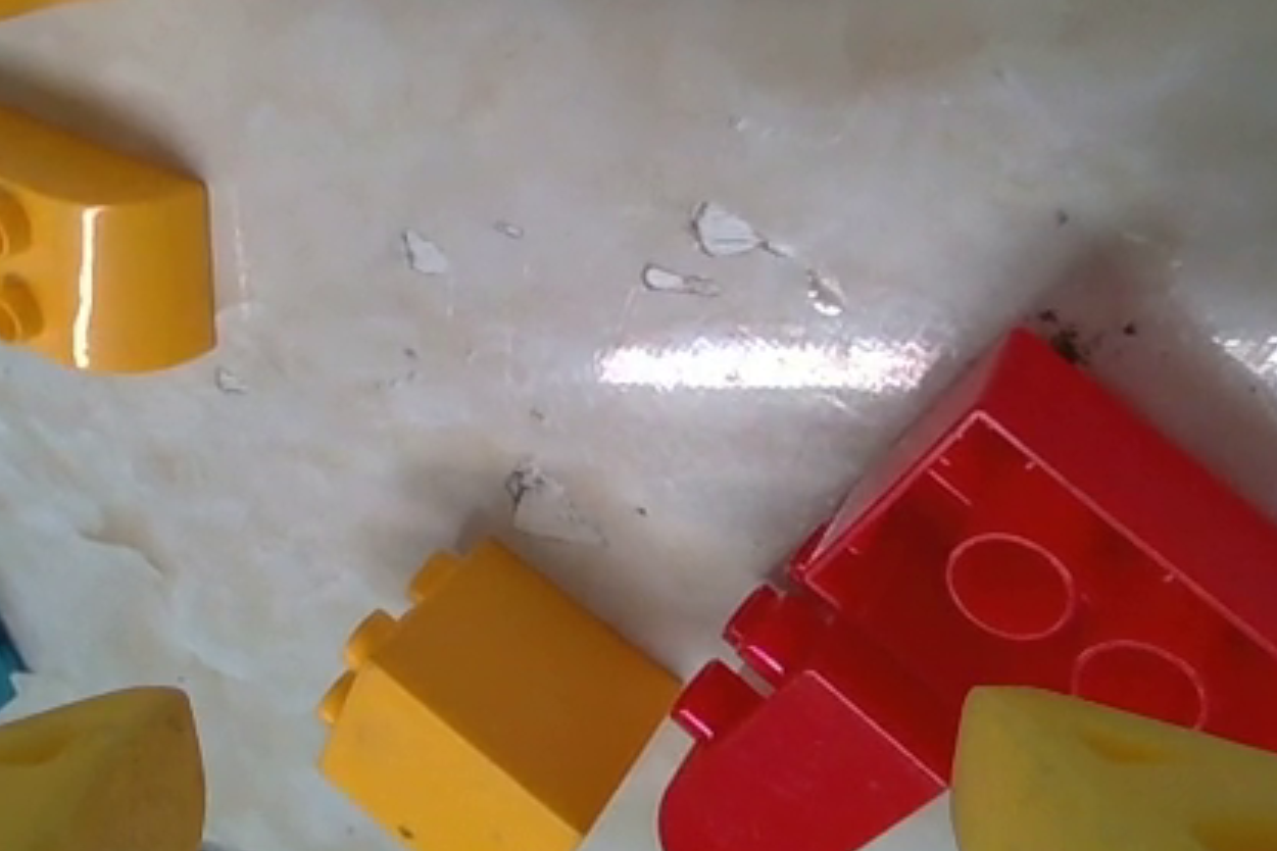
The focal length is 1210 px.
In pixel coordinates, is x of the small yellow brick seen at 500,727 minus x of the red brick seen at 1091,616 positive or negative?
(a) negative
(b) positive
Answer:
a
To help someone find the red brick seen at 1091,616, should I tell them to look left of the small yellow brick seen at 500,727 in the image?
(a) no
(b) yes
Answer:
a
